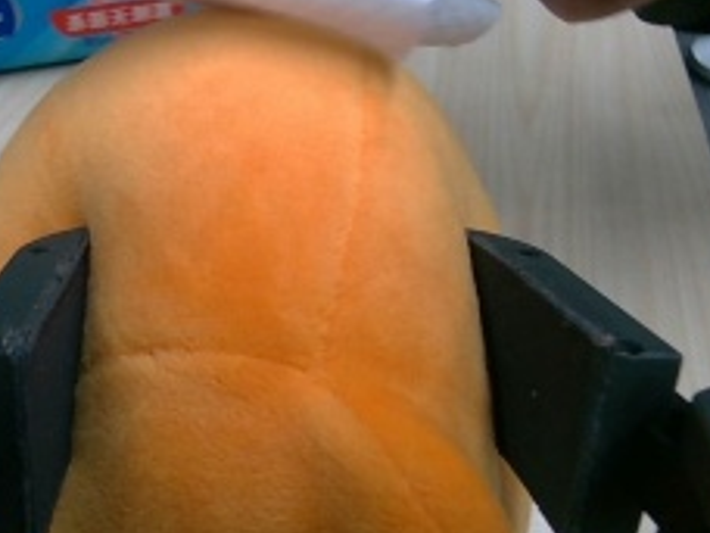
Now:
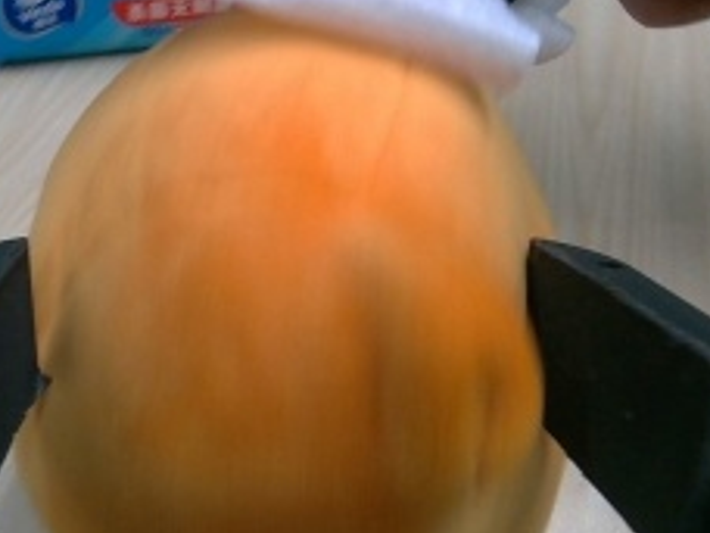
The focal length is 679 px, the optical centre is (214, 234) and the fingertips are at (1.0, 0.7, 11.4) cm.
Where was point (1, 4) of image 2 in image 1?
out of view
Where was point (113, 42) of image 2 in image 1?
[54, 53]
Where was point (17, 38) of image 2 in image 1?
out of view
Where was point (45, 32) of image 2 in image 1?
out of view
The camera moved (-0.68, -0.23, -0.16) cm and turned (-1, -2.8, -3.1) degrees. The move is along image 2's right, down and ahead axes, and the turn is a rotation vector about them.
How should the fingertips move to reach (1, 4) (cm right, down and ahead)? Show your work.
In image 1: out of view, so can't triangulate
Depth by eye ~ 29.5 cm
Right of the camera = (x - centre x) * depth / focal length = (1 - 214) * 29.5 / 679 = -9.3 cm
Down from the camera = (y - centre y) * depth / focal length = (4 - 234) * 29.5 / 679 = -10.0 cm
Offset = (right, down, depth) - fingertips = (-9.3, -10.0, 29.5) - (1.0, 0.7, 11.4) = (-10.3, -10.7, 18.1) cm
Between the fingers? no
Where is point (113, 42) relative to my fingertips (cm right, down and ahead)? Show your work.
In image 1: (54, 53)
Lens distortion: small
With the camera's turn undone = (54, 53) rotated by (1, 2.8, 3.1) degrees = (98, 35)
Shift in x = 98 - 113 = -15 px
Pixels from centre = 98 - 214 = -116 px
Depth = (focal length * move right - pixels from centre * move ahead) / shift = (679 * (-0.68) - (-116) * (-0.16)) / (-15) = (-461.72 - 18.56) / (-15) = -480.28 / (-15) = 32.0 cm
Right of the camera = (x - centre x) * depth / focal length = (113 - 214) * 32.0 / 679 = -4.8 cm
Down from the camera = (y - centre y) * depth / focal length = (42 - 234) * 32.0 / 679 = -9.0 cm
Offset = (right, down, depth) - fingertips = (-4.8, -9.0, 32.0) - (1.0, 0.7, 11.4) = (-5.8, -9.7, 20.6) cm
Between the fingers? no
